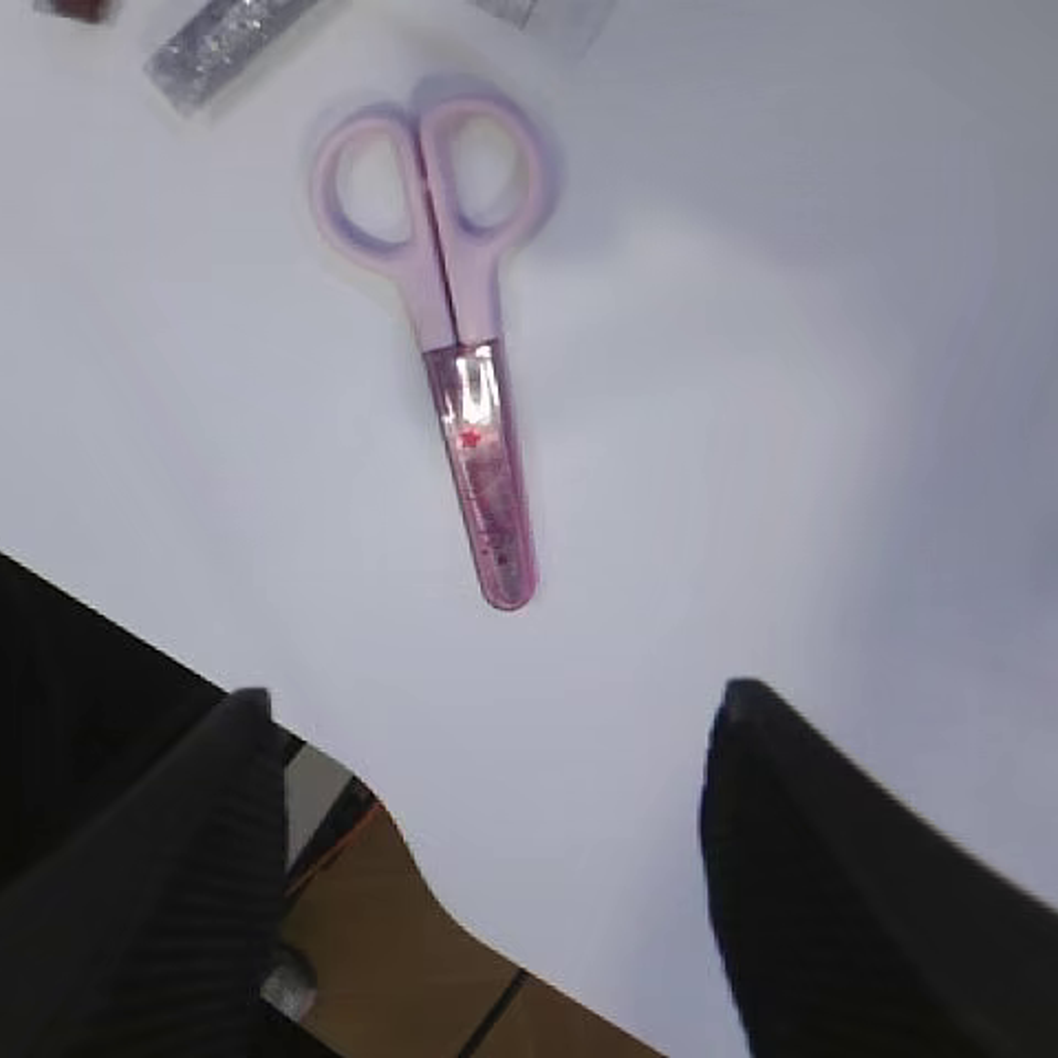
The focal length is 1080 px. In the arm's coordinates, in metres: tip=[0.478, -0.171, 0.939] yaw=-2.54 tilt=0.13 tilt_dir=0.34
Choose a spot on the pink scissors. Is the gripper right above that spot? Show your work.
Pink scissors: pixel (450, 331)
Where the gripper would land: (552, 359)
Offset right in the image ~ -0.025 m
Offset up in the image ~ 0.006 m
Image right, in the arm's axes = (cos(yaw), sin(yaw)) = (cos(-2.54), sin(-2.54)) = (-0.824, -0.566)
Image up, in the arm's axes = (-sin(yaw), cos(yaw)) = (0.566, -0.824)
Move = offset right * image right + offset up * image up = -0.025 * (-0.824, -0.566) + 0.006 * (0.566, -0.824) = (0.024, 0.009) m
Goal = tip + move = (0.478, -0.171) + (0.024, 0.009) = (0.502, -0.162) m
Length of the move = sqrt(0.024**2 + 0.009**2) = 0.026 m
Lined up (within 0.02 m)? 0.026 >= 0.02, so no
